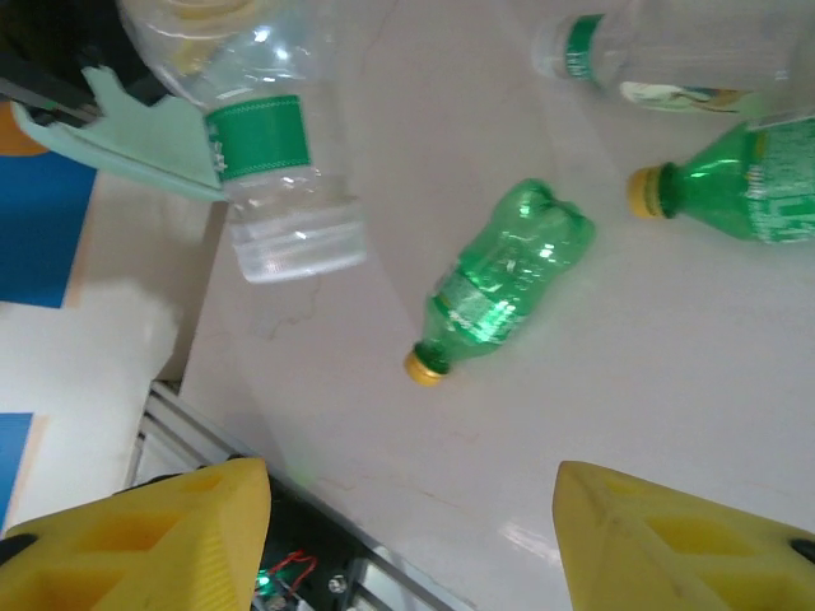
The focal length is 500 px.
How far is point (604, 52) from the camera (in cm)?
29.7
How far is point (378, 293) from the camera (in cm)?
43.8
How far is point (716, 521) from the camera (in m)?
0.070
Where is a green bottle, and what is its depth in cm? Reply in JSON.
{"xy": [536, 236], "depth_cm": 29.6}
